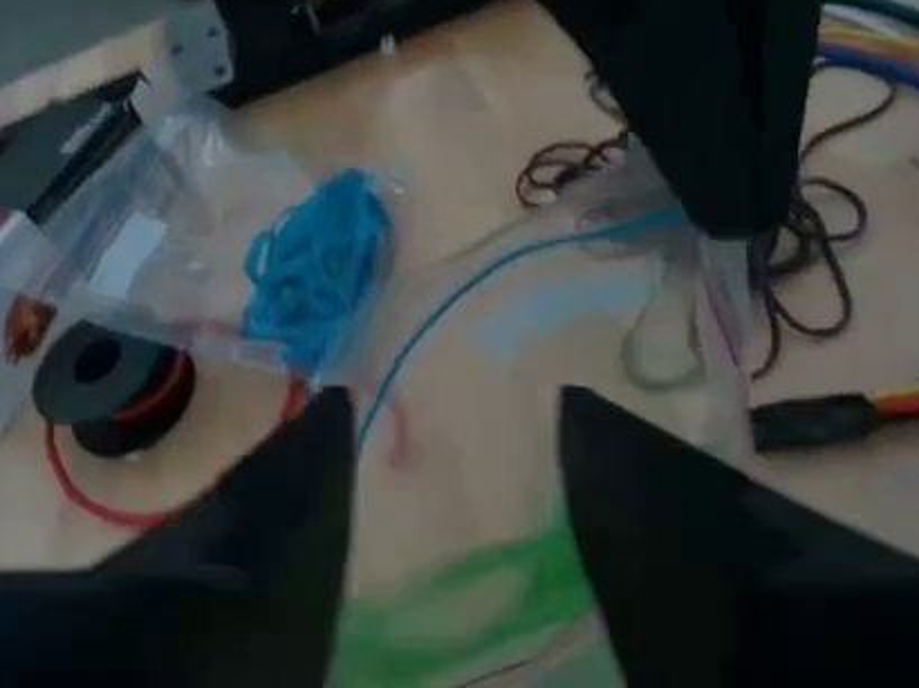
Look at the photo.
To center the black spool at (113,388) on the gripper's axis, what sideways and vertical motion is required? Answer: Left by 14.0cm and down by 9.8cm
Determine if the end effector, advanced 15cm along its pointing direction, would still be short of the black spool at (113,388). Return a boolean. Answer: True
